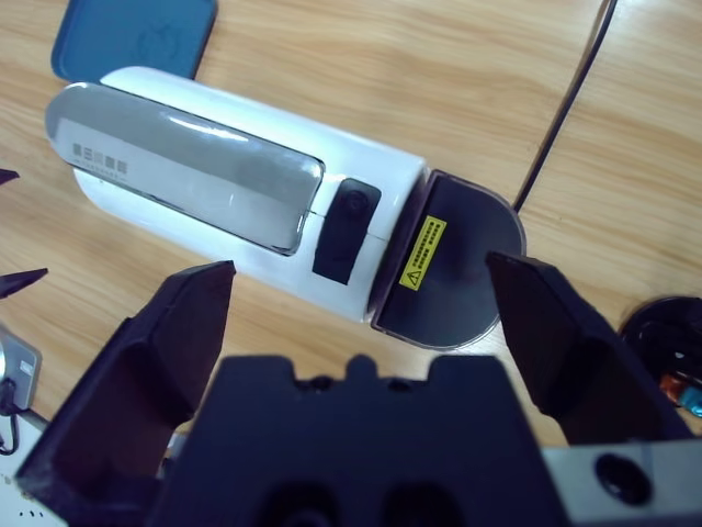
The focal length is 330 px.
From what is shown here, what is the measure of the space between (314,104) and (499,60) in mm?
205

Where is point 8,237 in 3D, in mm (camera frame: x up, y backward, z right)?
(63, -478, -537)

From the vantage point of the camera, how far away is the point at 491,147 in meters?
0.34

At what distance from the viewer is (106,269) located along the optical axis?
1.457ft

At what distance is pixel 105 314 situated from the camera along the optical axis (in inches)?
17.64

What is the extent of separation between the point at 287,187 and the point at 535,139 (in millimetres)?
297

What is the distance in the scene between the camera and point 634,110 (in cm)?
31.5

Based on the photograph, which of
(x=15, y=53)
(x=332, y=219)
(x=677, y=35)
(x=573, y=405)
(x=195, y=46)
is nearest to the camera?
(x=573, y=405)

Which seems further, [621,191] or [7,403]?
[7,403]

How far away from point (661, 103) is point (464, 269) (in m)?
0.31

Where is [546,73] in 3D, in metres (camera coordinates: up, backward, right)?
(0.211, -0.330, 0.191)

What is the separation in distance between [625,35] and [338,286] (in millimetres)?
402

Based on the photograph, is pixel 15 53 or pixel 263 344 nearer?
pixel 263 344

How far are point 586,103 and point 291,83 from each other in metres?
0.32

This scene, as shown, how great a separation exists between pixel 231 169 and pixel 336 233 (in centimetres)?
6.4

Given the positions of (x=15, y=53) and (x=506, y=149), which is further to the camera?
(x=15, y=53)

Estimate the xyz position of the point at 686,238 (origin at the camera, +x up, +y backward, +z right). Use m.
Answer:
(0.039, -0.312, 0.321)

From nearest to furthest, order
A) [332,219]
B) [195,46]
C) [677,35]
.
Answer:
1. [332,219]
2. [677,35]
3. [195,46]

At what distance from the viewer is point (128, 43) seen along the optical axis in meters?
0.42

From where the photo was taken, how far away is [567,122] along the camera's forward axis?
1.077 ft

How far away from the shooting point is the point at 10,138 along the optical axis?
470 millimetres

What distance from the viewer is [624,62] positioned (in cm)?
31.5

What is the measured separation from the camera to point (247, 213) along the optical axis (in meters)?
0.16
